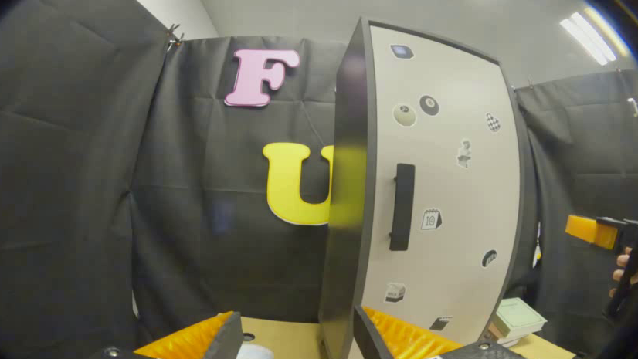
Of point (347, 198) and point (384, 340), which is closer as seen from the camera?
point (384, 340)

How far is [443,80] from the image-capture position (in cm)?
42.2

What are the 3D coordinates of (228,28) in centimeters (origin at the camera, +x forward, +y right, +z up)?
(214.7, -96.2, 194.3)

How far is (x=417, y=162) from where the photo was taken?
39.7cm

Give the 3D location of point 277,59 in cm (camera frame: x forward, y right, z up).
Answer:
(96.3, -17.0, 60.8)

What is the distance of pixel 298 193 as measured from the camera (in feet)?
2.755

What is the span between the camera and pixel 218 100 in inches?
34.95

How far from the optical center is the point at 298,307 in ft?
2.675

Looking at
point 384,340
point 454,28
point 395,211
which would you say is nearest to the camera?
point 384,340

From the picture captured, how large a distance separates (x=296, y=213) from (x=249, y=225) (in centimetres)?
17.4

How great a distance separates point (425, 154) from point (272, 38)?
3.364 feet

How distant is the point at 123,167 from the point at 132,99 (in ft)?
1.016

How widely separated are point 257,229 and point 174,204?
1.065 ft

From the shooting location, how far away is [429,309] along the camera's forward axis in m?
0.390

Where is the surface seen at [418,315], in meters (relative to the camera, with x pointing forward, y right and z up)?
(0.387, 0.202, -0.297)

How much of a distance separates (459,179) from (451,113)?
0.143m

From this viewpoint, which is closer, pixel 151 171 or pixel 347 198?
pixel 347 198

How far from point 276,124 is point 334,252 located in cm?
57.6

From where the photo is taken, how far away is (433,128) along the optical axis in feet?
1.336

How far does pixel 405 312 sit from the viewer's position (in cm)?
38.6

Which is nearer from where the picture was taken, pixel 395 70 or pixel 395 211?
pixel 395 211

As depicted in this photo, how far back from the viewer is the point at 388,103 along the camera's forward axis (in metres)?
0.401

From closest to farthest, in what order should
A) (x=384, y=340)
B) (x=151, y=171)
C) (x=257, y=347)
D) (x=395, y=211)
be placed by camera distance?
(x=384, y=340) → (x=395, y=211) → (x=257, y=347) → (x=151, y=171)
